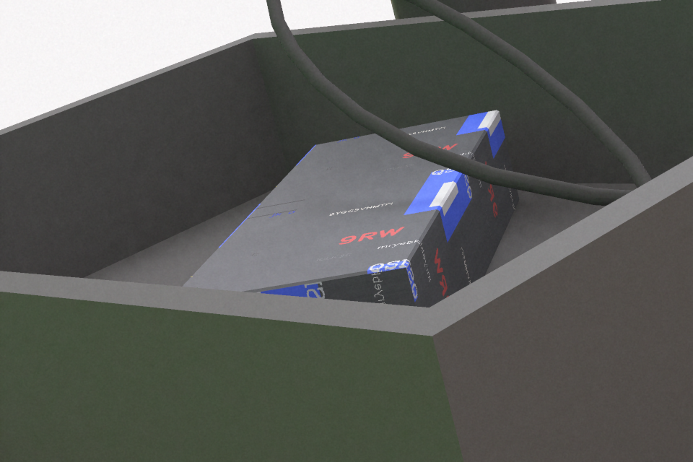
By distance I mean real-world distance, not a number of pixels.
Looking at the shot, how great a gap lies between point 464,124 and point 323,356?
12.24 inches

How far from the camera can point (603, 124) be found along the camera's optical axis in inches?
21.75

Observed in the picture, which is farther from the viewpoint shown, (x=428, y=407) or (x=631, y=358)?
(x=631, y=358)

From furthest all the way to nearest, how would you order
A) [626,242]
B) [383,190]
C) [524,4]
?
[524,4], [383,190], [626,242]

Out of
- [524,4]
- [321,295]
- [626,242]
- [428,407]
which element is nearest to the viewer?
[428,407]

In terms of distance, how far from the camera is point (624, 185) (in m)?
0.65

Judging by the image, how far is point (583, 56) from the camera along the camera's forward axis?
25.26 inches

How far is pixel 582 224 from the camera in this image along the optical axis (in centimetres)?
36.1

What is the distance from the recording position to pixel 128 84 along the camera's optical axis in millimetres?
741

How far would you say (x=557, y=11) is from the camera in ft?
2.11

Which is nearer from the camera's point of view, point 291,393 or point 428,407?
point 428,407

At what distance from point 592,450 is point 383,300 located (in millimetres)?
145

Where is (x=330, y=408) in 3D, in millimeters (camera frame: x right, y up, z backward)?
(-3, -38, -348)

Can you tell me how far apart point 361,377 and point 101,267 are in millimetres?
406

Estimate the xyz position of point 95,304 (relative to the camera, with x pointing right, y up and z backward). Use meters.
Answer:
(-0.061, -0.018, -0.402)

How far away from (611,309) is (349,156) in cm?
29.5

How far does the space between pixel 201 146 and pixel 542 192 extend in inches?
10.56

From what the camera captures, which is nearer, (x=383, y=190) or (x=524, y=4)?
(x=383, y=190)

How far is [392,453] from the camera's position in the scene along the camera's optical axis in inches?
13.32

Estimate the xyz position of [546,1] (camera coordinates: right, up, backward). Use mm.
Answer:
(97, 111, -795)

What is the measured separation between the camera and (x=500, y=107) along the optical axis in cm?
68.3

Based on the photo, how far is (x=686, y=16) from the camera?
600 mm

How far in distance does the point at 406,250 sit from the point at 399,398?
0.552ft
